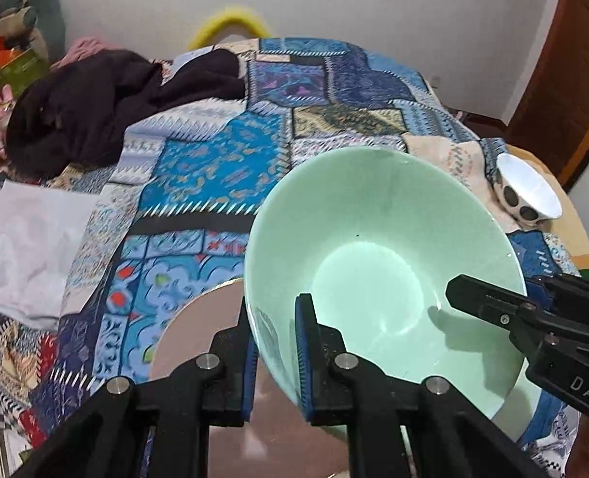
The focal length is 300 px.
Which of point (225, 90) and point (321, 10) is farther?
point (321, 10)

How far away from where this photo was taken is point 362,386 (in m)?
0.07

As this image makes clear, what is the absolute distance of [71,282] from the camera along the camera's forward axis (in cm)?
28.0

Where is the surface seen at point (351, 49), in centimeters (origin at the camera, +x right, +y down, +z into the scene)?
(15.8, -49.8, 66.1)

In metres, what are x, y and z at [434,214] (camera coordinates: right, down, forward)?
(0.072, -0.012, 0.140)

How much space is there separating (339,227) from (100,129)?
53.6 centimetres

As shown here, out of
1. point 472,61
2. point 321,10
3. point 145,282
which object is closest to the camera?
point 145,282

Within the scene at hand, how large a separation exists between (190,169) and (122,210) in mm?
139

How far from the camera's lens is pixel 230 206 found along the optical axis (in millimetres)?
307

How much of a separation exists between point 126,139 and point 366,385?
53.2 centimetres

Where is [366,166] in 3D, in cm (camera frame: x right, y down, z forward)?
(3.5, -3.5, 13.7)

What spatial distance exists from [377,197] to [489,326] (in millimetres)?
89

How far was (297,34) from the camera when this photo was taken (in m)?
1.18

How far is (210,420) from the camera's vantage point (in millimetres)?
63

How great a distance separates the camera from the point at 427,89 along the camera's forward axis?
68.2 cm

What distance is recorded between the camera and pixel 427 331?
13.6cm

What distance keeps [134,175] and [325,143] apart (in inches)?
11.93

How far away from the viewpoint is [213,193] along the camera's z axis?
12.33 inches

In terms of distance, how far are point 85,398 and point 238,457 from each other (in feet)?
0.43

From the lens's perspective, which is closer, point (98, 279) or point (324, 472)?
point (324, 472)

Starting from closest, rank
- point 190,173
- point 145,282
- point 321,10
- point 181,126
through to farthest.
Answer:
point 145,282
point 190,173
point 181,126
point 321,10

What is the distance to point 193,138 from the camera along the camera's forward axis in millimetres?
480

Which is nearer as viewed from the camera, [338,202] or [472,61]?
[338,202]
